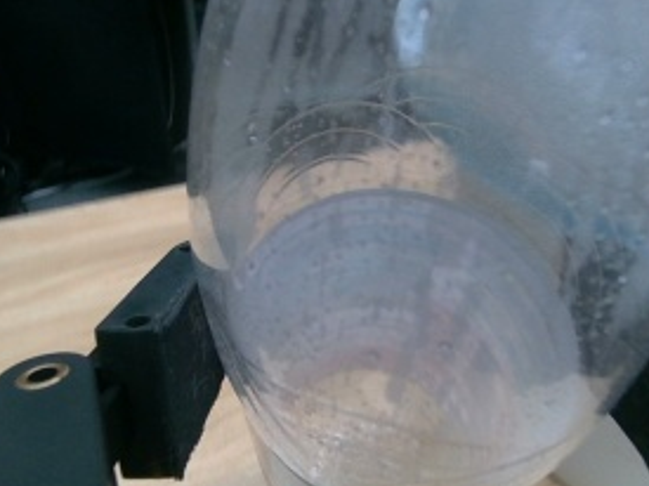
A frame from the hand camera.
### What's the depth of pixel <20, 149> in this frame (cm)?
~149.2 cm

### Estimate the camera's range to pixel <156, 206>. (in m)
~0.456 m

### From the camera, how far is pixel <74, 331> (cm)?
~32.8 cm

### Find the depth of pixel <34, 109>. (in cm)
~144.2 cm

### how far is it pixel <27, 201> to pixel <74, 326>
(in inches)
~52.3 in

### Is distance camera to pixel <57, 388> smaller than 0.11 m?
yep

